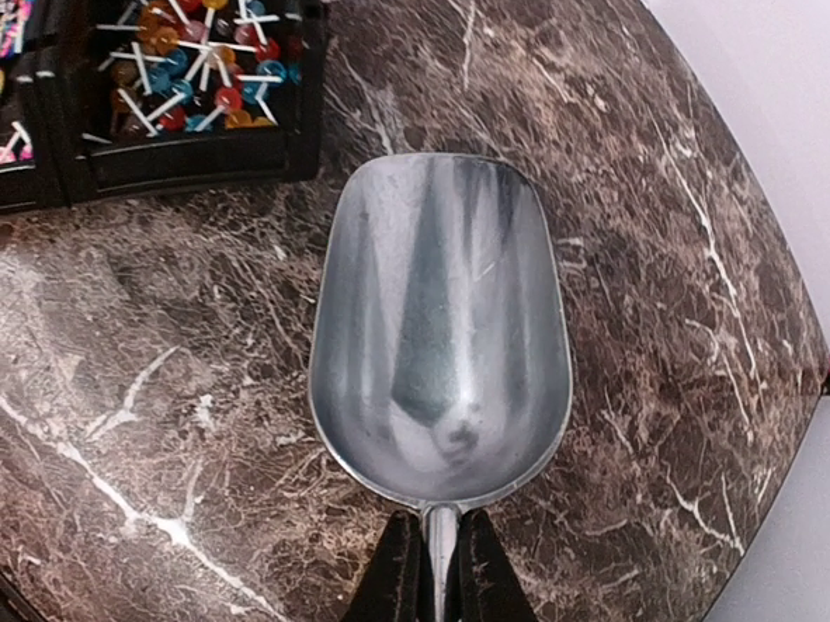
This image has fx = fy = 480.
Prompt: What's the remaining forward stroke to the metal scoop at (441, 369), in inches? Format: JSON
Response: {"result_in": 1.2}

